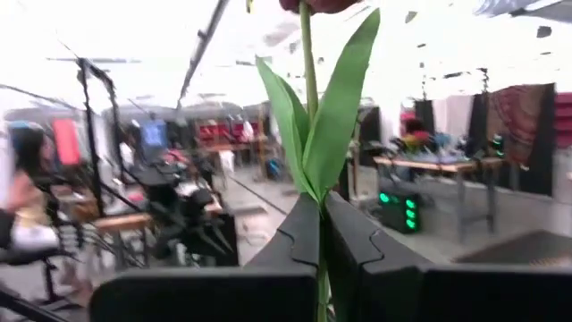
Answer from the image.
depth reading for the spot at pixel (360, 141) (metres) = 4.33
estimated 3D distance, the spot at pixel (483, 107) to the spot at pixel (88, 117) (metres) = 4.03
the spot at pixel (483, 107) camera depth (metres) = 3.49
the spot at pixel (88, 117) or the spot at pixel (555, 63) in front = spot at pixel (88, 117)
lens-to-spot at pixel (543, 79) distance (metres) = 3.58
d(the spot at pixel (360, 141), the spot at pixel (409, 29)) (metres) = 1.70
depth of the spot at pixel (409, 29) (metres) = 4.06
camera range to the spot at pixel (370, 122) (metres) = 4.38
